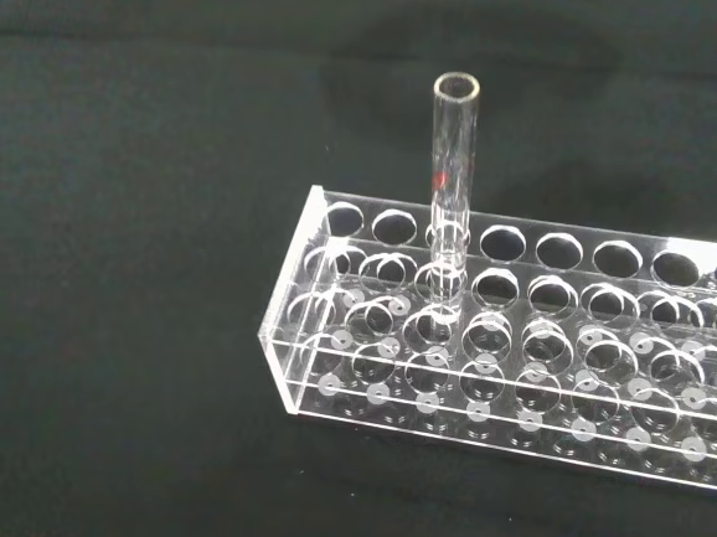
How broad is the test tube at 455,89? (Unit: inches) 0.6
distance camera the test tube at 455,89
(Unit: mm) 272
